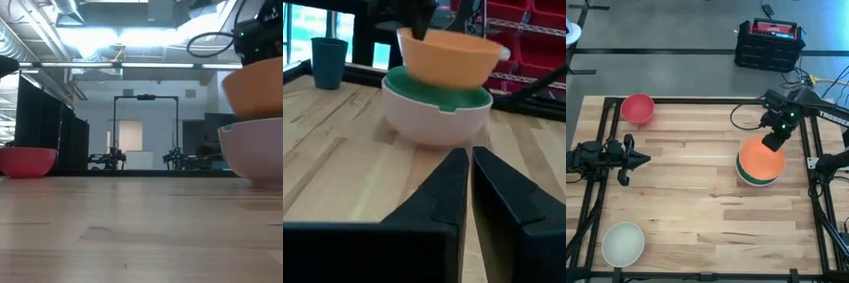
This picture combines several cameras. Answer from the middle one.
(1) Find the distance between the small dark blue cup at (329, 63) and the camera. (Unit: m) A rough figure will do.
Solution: ~0.68 m
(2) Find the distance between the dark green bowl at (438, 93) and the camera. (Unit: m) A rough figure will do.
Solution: ~0.48 m
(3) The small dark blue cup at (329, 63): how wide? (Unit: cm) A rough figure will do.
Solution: ~7 cm
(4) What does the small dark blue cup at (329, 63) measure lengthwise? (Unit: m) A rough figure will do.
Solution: ~0.11 m
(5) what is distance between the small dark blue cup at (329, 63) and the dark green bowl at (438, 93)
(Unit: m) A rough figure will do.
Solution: ~0.32 m
